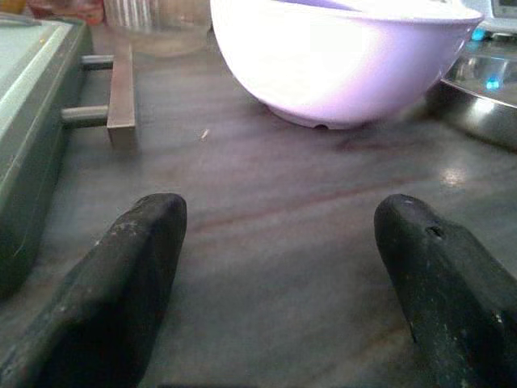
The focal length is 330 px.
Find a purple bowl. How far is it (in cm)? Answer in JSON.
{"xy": [340, 56], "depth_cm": 13.3}
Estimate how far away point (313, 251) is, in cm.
10.5
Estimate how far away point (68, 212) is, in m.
0.11
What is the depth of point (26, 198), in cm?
8.9
